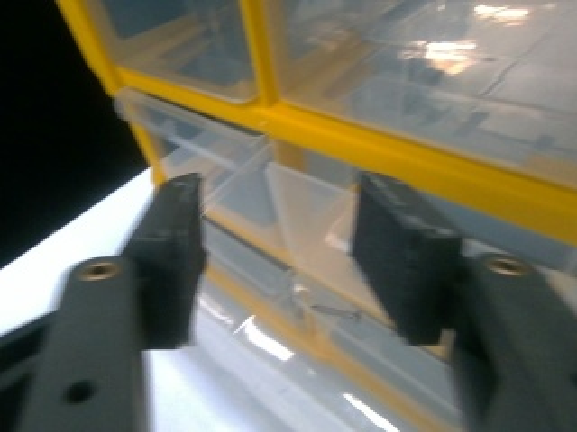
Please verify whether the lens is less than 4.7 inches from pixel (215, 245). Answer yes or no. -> No
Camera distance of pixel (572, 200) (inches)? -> 4.2
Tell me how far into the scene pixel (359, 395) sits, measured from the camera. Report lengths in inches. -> 11.2
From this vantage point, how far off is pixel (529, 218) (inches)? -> 4.5
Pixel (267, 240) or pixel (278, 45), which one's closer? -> pixel (278, 45)
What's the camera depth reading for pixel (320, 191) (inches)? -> 6.4
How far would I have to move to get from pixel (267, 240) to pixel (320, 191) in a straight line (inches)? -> 3.5
